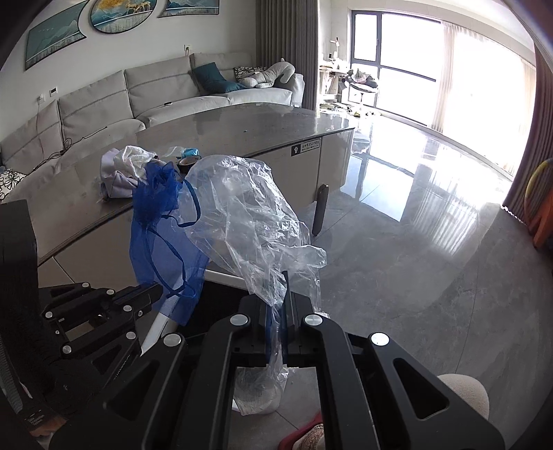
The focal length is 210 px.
Which lies at a shorter distance from the camera: point x=234, y=178 or point x=369, y=325? Looks like point x=234, y=178.
Which lies at a shorter distance from the camera: point x=316, y=101 or point x=278, y=207? Looks like point x=278, y=207.
Which lies at a shorter distance from the camera: point x=275, y=69 or point x=369, y=65? Looks like point x=275, y=69.
Tell me how far into the scene point x=339, y=273 sits, measured from the camera. [cm] Point x=339, y=273 sits about 69.0 centimeters away.
Roughly how far is point x=234, y=178 from point x=316, y=101 in the actual scene? [cm] About 250.2 centimeters.
Any idea how far point x=369, y=325 is from point x=369, y=65? [cm] 424.6 centimeters or so.
